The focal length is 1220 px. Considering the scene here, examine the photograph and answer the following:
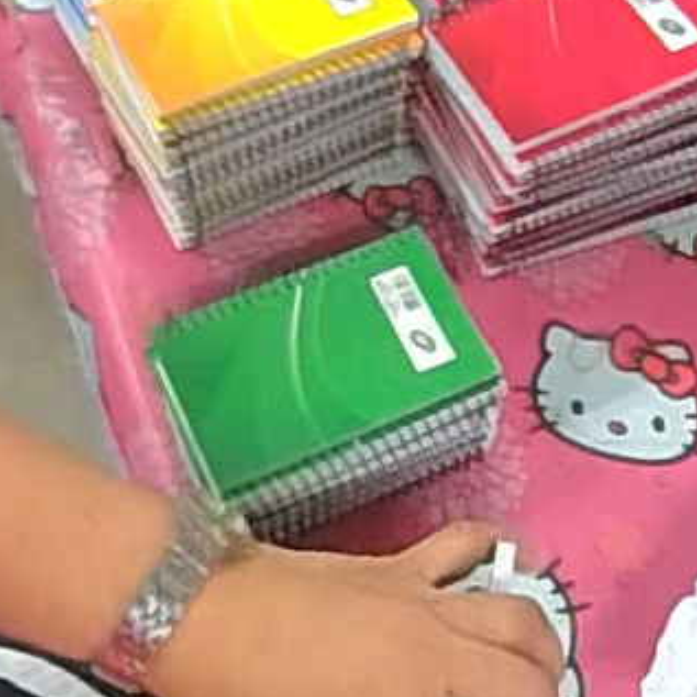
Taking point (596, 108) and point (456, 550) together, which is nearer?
point (456, 550)

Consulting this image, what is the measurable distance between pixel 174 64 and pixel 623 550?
29.9 cm

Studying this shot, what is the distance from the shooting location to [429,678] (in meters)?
0.391

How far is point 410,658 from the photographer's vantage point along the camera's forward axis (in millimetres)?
395

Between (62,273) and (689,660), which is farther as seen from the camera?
(62,273)

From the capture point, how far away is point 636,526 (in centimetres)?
57.4

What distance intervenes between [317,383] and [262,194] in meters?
0.125

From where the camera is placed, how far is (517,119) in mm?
534

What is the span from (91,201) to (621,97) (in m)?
0.280

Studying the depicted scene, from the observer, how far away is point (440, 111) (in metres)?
0.585

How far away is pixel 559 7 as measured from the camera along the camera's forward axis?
1.874 feet

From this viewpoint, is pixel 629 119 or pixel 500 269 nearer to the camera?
pixel 629 119

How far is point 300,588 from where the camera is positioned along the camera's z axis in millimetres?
415

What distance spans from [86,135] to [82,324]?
104mm

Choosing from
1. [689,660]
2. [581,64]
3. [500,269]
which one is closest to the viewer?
[689,660]

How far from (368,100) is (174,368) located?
16.5cm

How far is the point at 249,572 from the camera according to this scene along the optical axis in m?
0.416

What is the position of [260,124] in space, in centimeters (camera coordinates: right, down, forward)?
(-4.0, -10.3, 55.6)

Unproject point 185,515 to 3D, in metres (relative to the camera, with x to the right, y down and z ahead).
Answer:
(-0.054, 0.055, 0.418)

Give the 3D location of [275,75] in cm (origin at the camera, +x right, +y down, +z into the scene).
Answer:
(-3.3, -12.3, 54.5)

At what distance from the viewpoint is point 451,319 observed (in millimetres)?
552

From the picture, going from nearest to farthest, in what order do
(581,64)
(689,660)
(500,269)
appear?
(689,660), (581,64), (500,269)

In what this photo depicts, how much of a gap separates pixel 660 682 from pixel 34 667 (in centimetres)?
27.8
